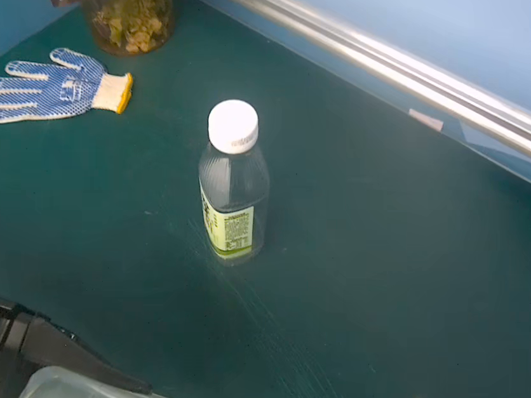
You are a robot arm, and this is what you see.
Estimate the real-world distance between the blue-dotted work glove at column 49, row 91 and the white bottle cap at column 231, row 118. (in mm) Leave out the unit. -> 421
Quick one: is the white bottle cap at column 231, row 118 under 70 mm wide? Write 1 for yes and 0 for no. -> 1
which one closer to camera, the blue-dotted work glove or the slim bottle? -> slim bottle
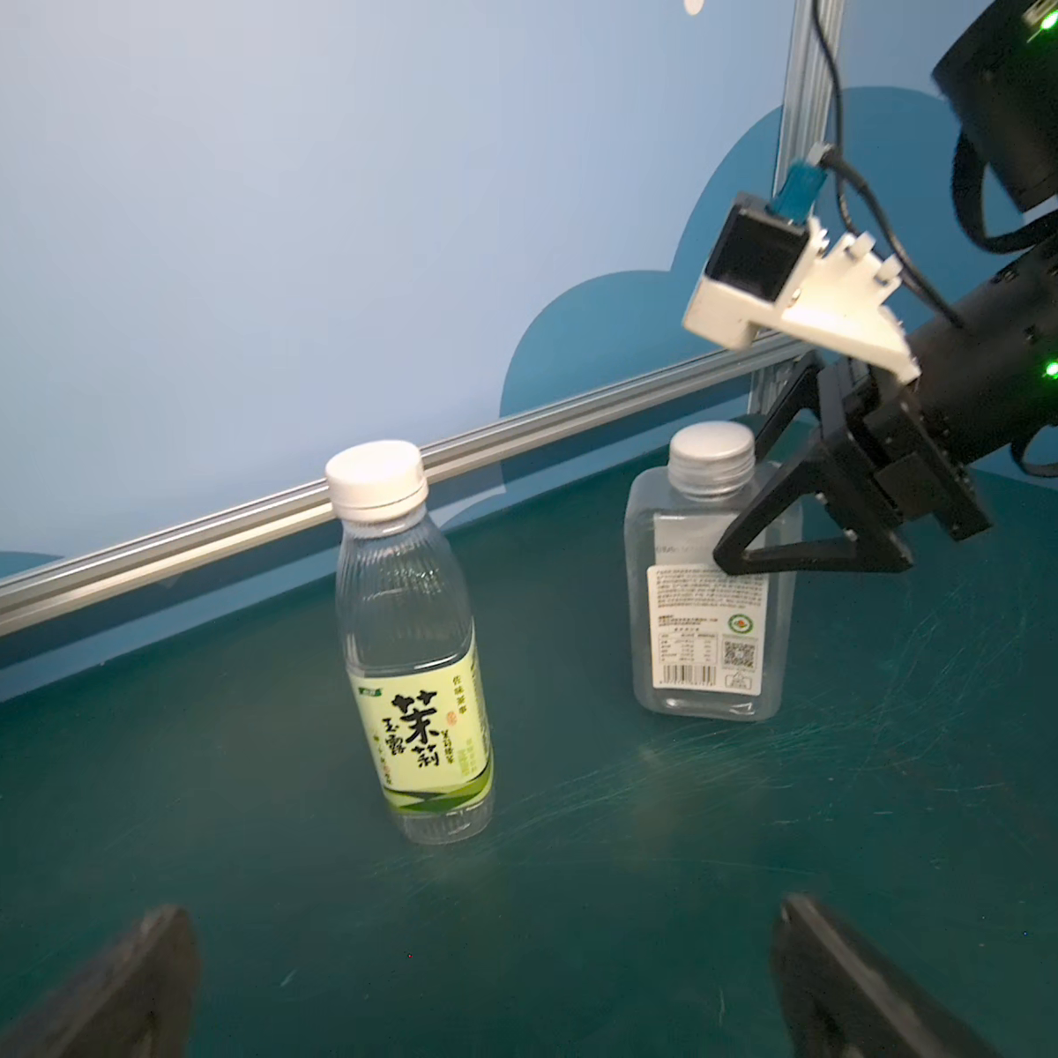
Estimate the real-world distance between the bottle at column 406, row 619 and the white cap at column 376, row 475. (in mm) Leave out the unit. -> 54
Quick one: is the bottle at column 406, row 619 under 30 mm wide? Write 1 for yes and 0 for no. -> 0
